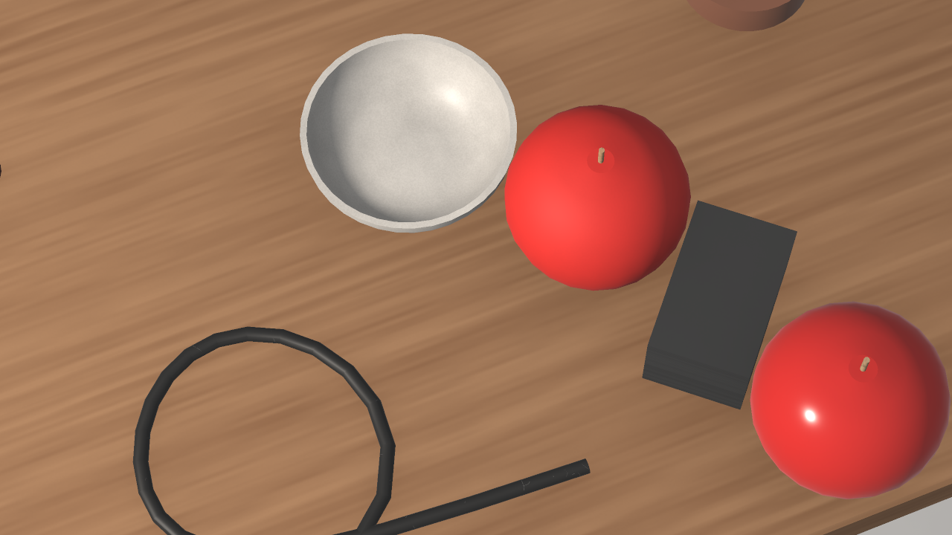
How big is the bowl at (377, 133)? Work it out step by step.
Physical span: about 9.7 cm
Edge pixels: (300, 133), (516, 133)
Span in pixels = 516 - 300 = 216 px
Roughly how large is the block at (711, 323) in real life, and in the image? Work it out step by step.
Physical span: about 8.1 cm
Edge pixels: (689, 392), (746, 215)
Span in pixels = sqrt((746 - 689)^2 + (392 - 215)^2) = 186 px
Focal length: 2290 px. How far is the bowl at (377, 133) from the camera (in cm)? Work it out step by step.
Depth = focal length * physical span / span in pixels = 2290 * 9.7 / 216 = 102.8 cm
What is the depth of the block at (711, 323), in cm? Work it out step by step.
Depth = focal length * physical span / span in pixels = 2290 * 8.1 / 186 = 99.7 cm
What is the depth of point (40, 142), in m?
1.059
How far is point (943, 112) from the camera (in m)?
1.060
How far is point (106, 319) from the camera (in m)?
1.024
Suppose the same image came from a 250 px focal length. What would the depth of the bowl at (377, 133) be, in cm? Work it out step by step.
Depth = focal length * physical span / span in pixels = 250 * 9.7 / 216 = 11.2 cm
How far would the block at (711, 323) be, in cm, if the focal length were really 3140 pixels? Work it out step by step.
Depth = focal length * physical span / span in pixels = 3140 * 8.1 / 186 = 136.7 cm
